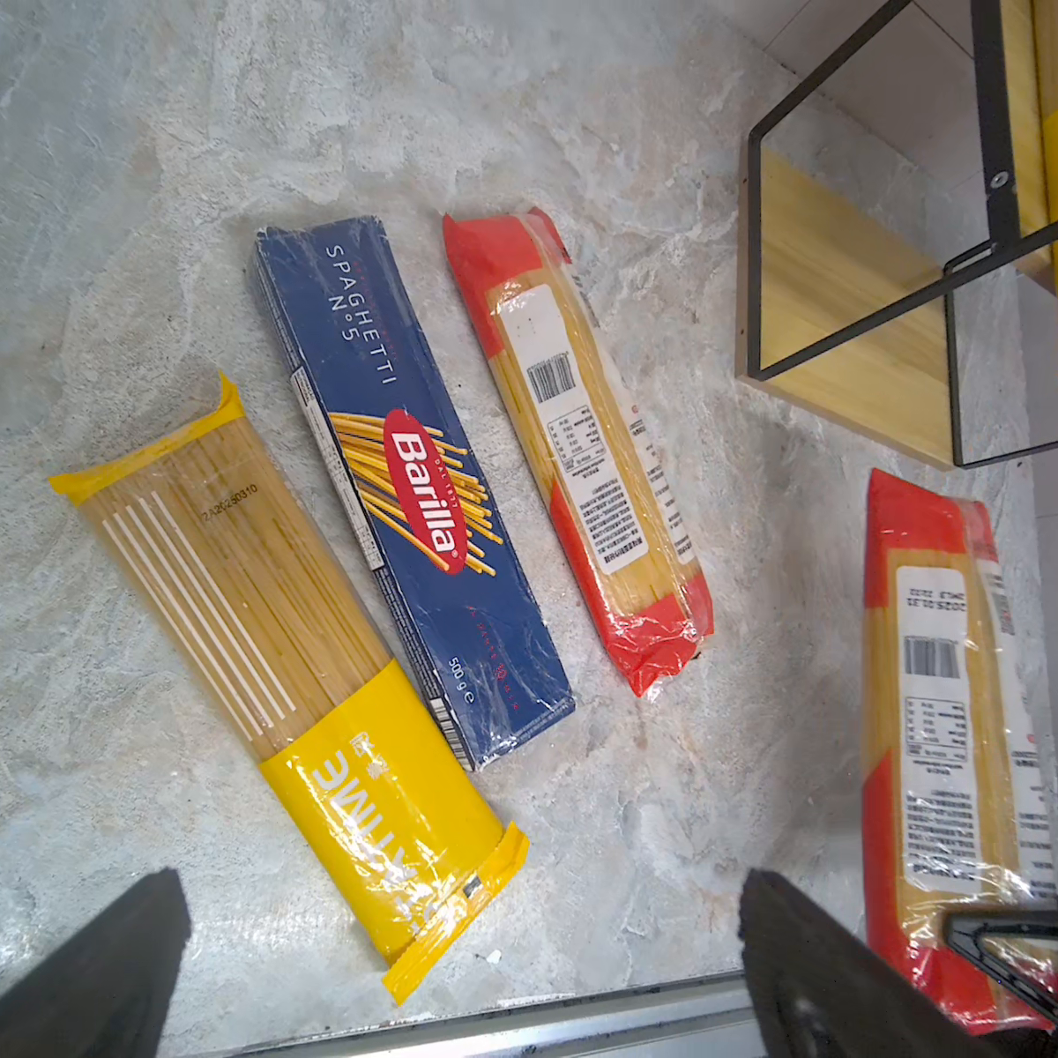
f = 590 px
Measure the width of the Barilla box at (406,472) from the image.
7.6 cm
